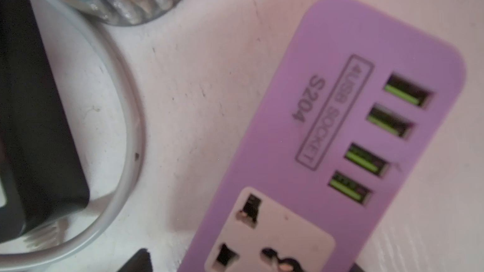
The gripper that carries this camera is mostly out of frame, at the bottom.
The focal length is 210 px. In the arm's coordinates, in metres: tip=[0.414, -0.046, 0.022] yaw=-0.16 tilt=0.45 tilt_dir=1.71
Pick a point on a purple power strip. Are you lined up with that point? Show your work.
Purple power strip: at (368, 81)
Going straight down, the gripper lands at: (239, 260)
Gap right in the image: about 0.042 m
Gap up in the image: about 0.069 m
Image right, in the arm's axes = (cos(yaw), sin(yaw)) = (cos(-0.16), sin(-0.16)) = (0.987, -0.159)
Image up, in the arm's axes = (-sin(yaw), cos(yaw)) = (0.159, 0.987)
Move = gap right * image right + gap up * image up = 0.042 * (0.987, -0.159) + 0.069 * (0.159, 0.987) = (0.052, 0.061) m
Goal = tip + move = (0.414, -0.046) + (0.052, 0.061) = (0.466, 0.015) m
Length of the move = sqrt(0.052^2 + 0.061^2) = 0.080 m
Lined up (within 0.02 m)? 0.080 >= 0.02, so no
